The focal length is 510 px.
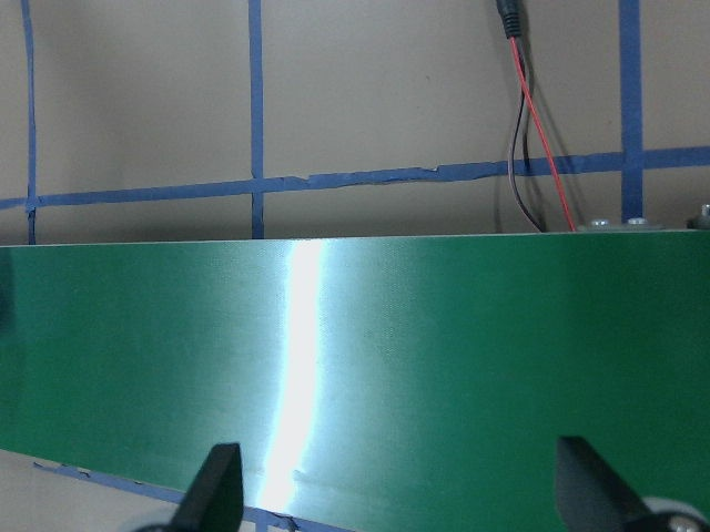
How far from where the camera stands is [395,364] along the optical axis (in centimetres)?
25.6

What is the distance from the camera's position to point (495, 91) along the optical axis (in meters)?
0.31

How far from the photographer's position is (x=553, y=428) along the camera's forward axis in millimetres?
227

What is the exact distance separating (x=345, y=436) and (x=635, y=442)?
13.4 cm

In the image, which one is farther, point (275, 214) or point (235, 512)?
point (275, 214)

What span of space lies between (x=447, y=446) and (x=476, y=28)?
24.1 cm

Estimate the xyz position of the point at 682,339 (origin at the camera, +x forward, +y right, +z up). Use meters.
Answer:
(0.208, 0.131, -0.030)

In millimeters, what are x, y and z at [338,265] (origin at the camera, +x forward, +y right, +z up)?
(269, -11, 0)

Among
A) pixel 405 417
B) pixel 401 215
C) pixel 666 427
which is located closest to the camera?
pixel 666 427

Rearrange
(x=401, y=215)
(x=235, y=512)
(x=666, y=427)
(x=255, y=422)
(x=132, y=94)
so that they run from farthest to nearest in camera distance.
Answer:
(x=132, y=94), (x=401, y=215), (x=255, y=422), (x=666, y=427), (x=235, y=512)

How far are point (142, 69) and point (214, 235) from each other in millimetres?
155

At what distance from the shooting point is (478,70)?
1.018 ft

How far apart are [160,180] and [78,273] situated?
0.10 metres

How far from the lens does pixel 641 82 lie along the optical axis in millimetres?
276

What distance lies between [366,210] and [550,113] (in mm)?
125

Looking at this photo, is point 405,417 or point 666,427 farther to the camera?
point 405,417

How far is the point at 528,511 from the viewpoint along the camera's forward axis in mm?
230

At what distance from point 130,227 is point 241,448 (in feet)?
0.74

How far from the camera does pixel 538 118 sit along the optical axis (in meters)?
0.30

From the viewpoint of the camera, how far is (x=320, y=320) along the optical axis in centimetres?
27.3

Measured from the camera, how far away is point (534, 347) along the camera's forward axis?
230 mm

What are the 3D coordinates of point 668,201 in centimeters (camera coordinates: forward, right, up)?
(27.1, 16.4, 3.4)

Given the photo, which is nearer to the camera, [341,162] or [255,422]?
[255,422]
